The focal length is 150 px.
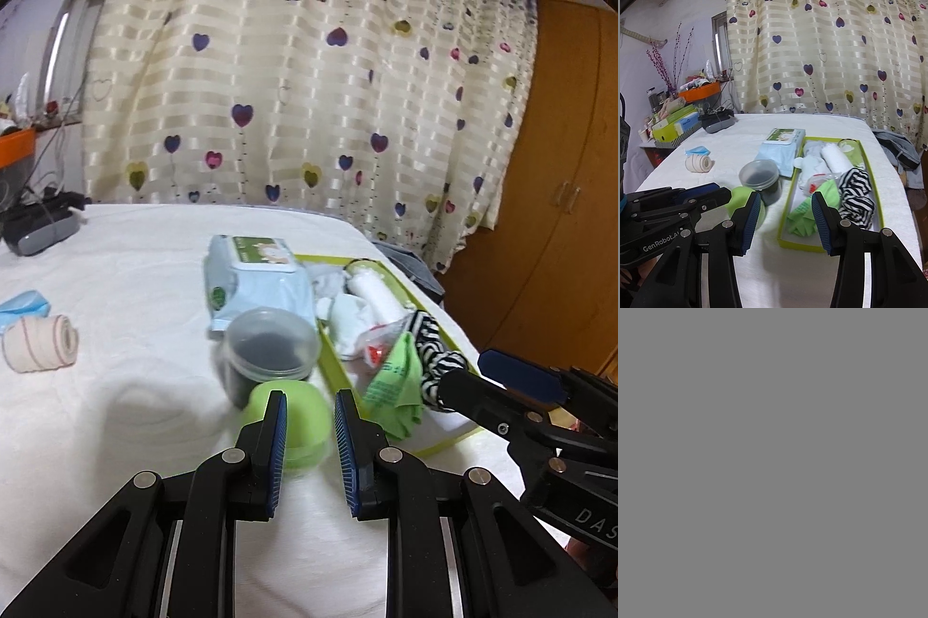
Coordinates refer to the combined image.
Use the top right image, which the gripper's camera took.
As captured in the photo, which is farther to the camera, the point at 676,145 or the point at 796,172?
the point at 676,145

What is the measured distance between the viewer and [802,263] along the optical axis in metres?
0.158

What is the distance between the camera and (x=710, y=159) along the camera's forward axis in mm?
379

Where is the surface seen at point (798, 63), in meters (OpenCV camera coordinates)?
(0.123, -0.487, 0.666)

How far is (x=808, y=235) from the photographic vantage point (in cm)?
17.8

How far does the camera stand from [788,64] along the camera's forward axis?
66.4cm

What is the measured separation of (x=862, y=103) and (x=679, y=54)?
51.35 inches

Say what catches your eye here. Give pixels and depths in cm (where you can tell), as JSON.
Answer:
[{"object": "green tray", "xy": [870, 165]}, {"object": "striped cloth", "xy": [856, 196], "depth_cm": 18.0}, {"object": "lidded jar", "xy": [762, 180], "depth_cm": 23.4}]

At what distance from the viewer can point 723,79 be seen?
0.861m

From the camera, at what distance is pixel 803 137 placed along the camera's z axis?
14.32 inches

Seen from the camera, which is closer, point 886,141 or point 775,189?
point 775,189

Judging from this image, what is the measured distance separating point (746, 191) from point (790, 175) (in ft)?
0.314

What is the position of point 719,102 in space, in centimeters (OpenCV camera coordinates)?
(-39.5, -37.1, 95.2)

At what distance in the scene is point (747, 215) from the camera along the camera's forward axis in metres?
0.087

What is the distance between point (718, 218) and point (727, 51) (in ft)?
3.498

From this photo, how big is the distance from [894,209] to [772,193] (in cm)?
23.5

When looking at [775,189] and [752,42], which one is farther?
[752,42]

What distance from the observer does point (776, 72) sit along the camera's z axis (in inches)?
26.98
